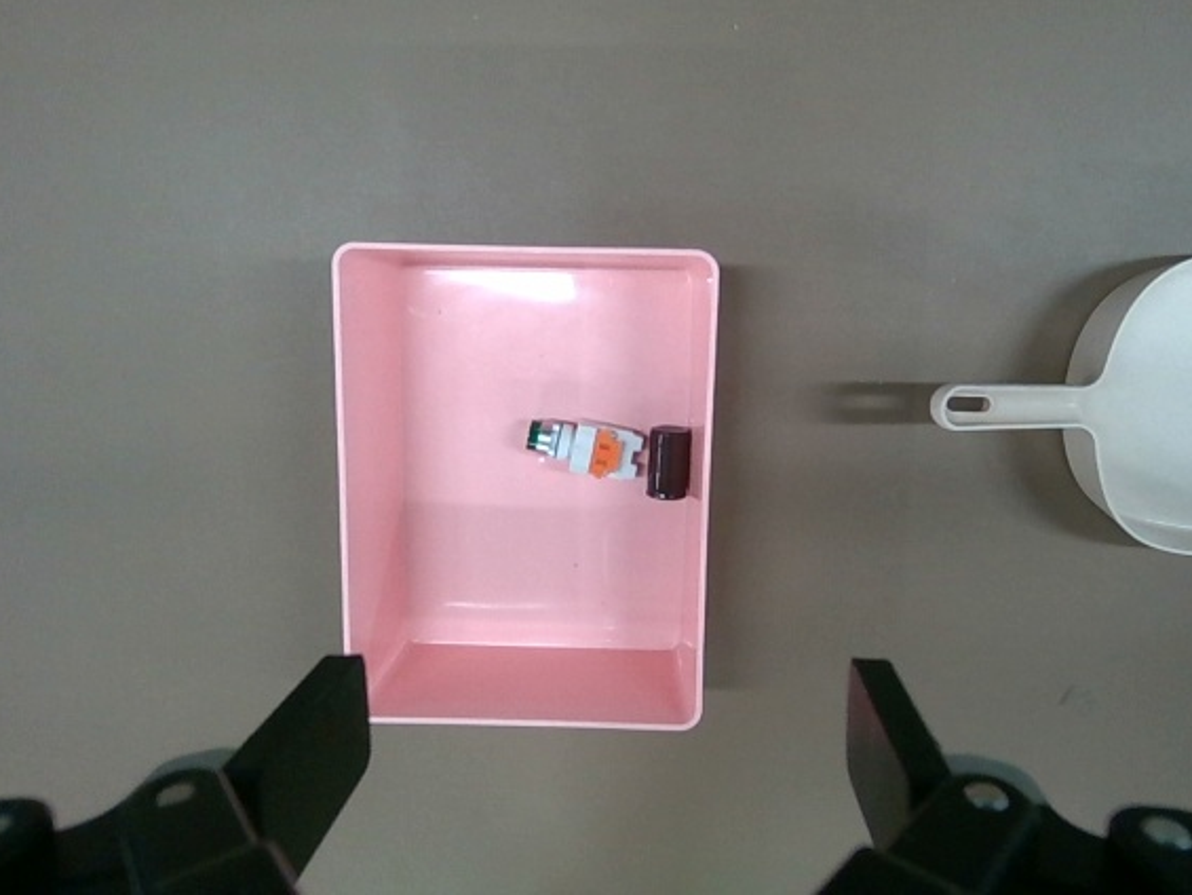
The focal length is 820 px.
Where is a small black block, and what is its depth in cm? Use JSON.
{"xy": [671, 463], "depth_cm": 60.4}
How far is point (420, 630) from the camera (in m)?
0.65
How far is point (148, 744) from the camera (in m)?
0.66
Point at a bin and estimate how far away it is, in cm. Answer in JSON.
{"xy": [606, 693], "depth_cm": 59.0}
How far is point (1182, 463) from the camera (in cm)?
62.9
